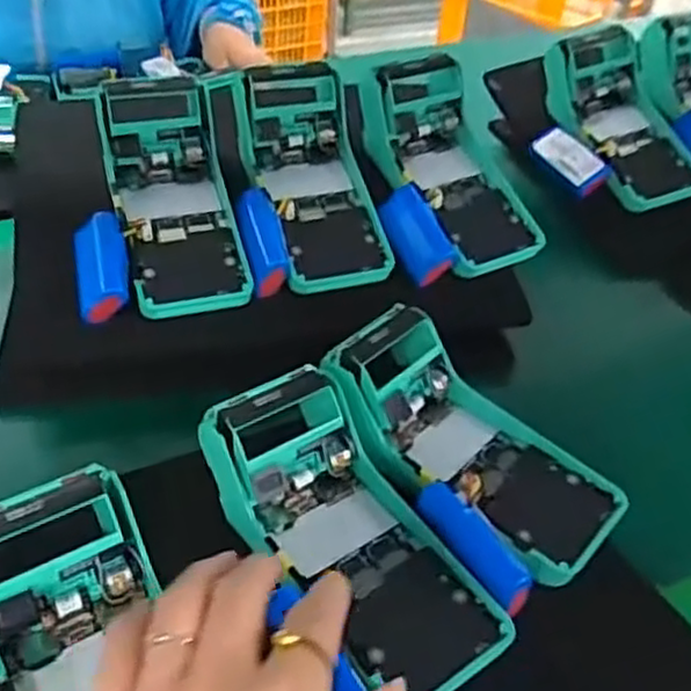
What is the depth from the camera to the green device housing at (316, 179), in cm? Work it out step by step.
Edges: (273, 65), (342, 288)
Actual size parallel to the image plane ≈ 16.5 cm
Apparent size = √((342 − 273)² + (288 − 65)²) = 233 px
Focal length ≈ 780 px
Depth = focal length × actual size ÷ apparent size = 780 × 16.5 ÷ 233 = 55.2 cm
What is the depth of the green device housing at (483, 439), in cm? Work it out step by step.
Edges: (343, 341), (588, 561)
Actual size parallel to the image plane ≈ 18.5 cm
Apparent size = √((588 − 343)² + (561 − 341)²) = 329 px
Depth = focal length × actual size ÷ apparent size = 780 × 18.5 ÷ 329 = 43.9 cm
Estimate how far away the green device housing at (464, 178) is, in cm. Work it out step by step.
Edges: (389, 63), (494, 272)
Actual size parallel to the image plane ≈ 17.2 cm
Apparent size = √((494 − 389)² + (272 − 63)²) = 234 px
Depth = focal length × actual size ÷ apparent size = 780 × 17.2 ÷ 234 = 57.3 cm
